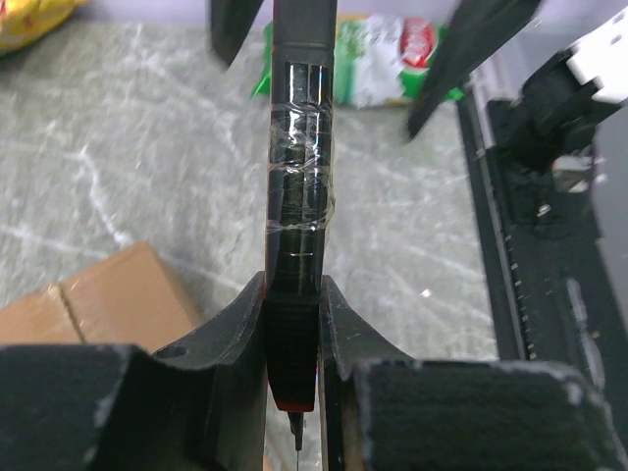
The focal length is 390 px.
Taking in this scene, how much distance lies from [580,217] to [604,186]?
6.9 centimetres

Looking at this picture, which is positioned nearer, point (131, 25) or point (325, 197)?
point (325, 197)

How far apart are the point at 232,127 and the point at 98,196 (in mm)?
192

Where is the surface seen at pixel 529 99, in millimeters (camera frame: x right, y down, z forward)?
(241, -154, 423)

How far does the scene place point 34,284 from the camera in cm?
42.7

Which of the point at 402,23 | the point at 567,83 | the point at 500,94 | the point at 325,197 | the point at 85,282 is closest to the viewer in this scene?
the point at 325,197

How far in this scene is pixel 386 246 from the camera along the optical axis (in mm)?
463

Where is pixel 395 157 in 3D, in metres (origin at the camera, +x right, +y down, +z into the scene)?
(0.112, -0.108, 0.516)

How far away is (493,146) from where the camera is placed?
528 millimetres

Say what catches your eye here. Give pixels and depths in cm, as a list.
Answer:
- black cutter [299,147]: 10.1 cm

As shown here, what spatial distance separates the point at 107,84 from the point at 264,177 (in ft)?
0.912

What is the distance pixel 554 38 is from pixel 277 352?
76.6cm

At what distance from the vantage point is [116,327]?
12.24 inches

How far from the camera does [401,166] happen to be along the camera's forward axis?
20.09 inches

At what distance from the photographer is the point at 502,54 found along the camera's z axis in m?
0.601

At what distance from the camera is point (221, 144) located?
512 millimetres

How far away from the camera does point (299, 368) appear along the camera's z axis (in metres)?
0.033

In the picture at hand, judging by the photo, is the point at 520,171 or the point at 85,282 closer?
the point at 85,282
